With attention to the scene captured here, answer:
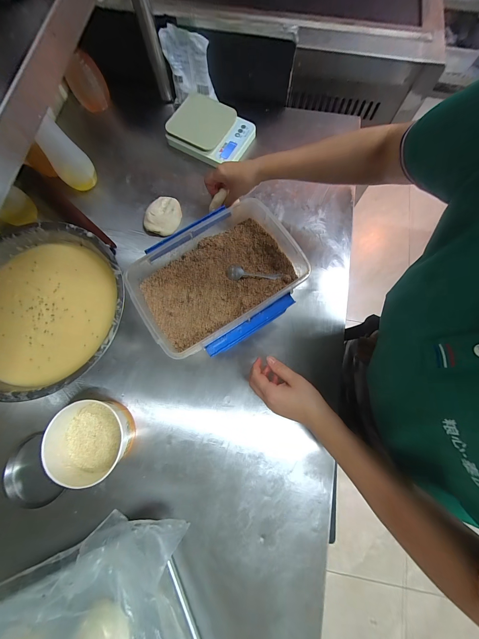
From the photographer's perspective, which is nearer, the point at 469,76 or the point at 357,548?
the point at 357,548

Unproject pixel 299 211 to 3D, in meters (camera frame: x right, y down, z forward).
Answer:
(0.141, -0.254, 0.564)

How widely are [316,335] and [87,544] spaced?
1.668 feet

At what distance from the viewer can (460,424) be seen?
0.579 feet

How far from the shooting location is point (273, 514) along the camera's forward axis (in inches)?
16.71

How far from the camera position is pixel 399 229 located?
1494 mm

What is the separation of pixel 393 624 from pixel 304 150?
1.848m

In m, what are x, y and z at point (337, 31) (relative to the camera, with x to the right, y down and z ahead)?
(0.241, -0.709, 0.590)

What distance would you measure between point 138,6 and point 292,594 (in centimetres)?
114.5

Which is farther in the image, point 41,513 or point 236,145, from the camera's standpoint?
point 236,145

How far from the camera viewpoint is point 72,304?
0.459m

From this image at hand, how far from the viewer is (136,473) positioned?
44.8 cm

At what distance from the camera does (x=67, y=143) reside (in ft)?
1.694

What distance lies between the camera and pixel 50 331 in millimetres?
447

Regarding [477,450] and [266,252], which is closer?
[477,450]

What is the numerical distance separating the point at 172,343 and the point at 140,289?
129 millimetres

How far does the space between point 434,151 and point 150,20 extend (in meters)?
0.669

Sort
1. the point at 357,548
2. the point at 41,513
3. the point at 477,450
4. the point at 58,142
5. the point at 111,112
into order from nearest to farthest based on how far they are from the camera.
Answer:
the point at 477,450 < the point at 41,513 < the point at 58,142 < the point at 111,112 < the point at 357,548

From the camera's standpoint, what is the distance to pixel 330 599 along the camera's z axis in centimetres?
106.0

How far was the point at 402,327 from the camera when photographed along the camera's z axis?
27.2 cm

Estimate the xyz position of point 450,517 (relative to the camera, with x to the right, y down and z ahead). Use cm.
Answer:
(22.7, 21.3, 25.8)

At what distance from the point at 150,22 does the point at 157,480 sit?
95.0cm

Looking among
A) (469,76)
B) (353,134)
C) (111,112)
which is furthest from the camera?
(469,76)
